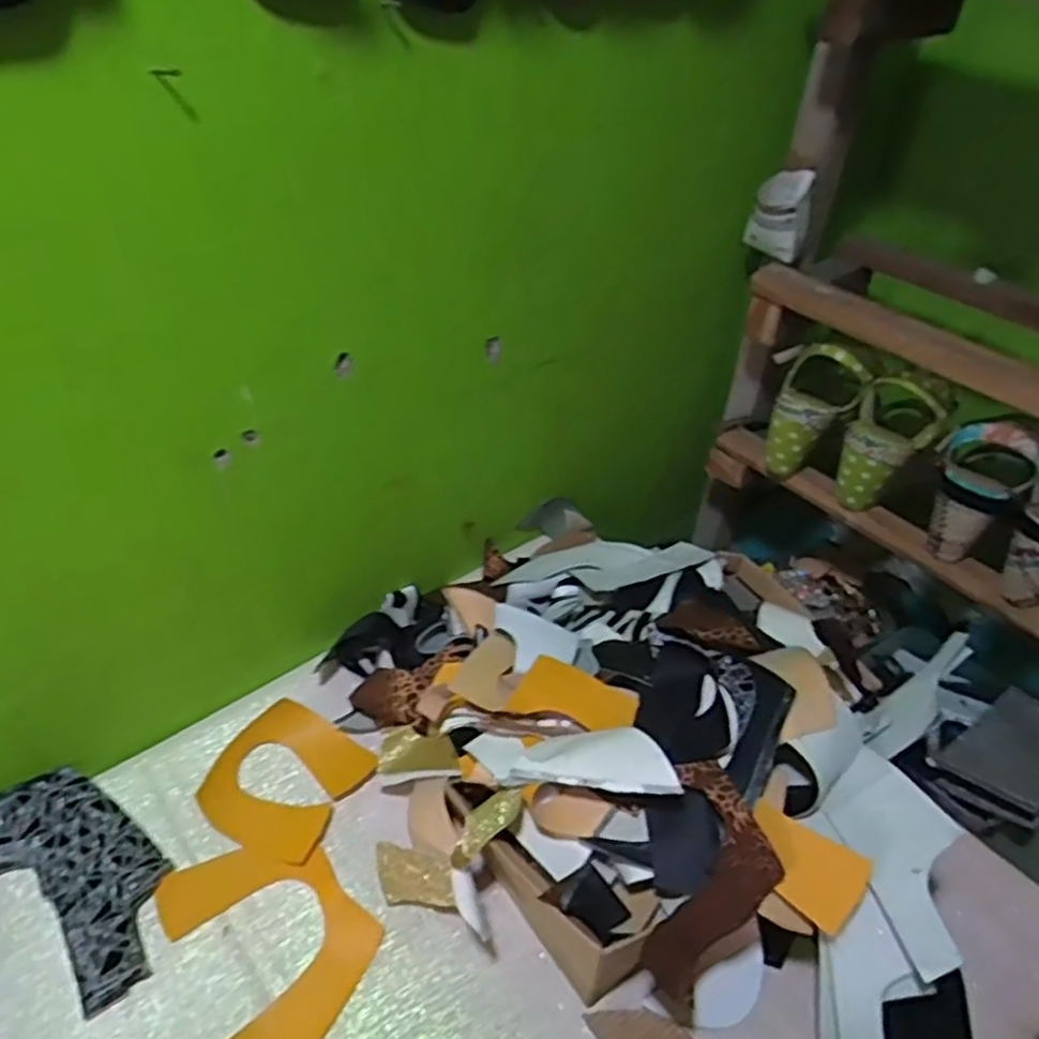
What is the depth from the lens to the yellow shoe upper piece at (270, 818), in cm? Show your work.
Edge pixels: (326, 719), (231, 840)
True size parallel to the image plane ~ 12.9 cm
Apparent size = sqrt((326 - 231)**2 + (840 - 719)**2) = 154 px
Focal length ~ 770 px
Distance from the camera = focal length * true size / apparent size = 770 * 12.9 / 154 = 64.5 cm
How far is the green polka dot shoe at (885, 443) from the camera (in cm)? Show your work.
Edge pixels: (937, 396), (838, 501)
True size parallel to the image plane ~ 14.4 cm
Apparent size = sqrt((937 - 838)**2 + (501 - 396)**2) = 144 px
Distance from the camera = focal length * true size / apparent size = 770 * 14.4 / 144 = 77.0 cm
